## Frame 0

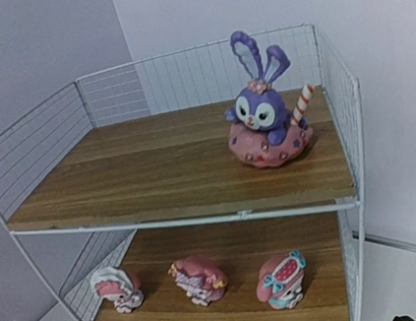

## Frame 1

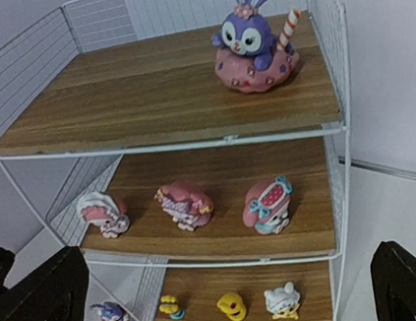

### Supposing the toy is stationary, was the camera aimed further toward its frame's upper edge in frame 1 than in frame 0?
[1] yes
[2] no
2

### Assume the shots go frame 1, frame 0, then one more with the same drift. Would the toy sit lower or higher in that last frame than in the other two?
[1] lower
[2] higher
1

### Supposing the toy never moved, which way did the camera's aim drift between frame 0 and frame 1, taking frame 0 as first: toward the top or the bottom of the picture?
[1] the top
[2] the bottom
2

